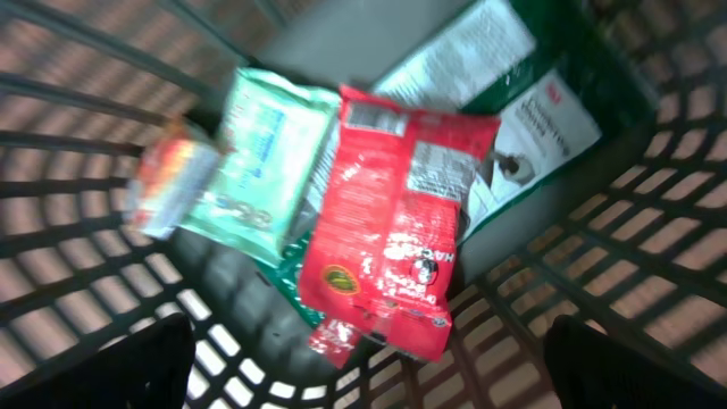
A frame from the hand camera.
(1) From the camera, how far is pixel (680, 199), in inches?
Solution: 7.8
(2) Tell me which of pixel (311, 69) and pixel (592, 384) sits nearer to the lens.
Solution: pixel (592, 384)
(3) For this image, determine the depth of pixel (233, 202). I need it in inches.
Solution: 10.4
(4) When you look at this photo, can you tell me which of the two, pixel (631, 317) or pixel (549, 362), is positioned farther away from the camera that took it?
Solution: pixel (631, 317)
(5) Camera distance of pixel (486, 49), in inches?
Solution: 10.1
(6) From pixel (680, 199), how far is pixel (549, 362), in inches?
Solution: 6.6
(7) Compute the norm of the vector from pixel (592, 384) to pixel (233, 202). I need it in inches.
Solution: 9.4
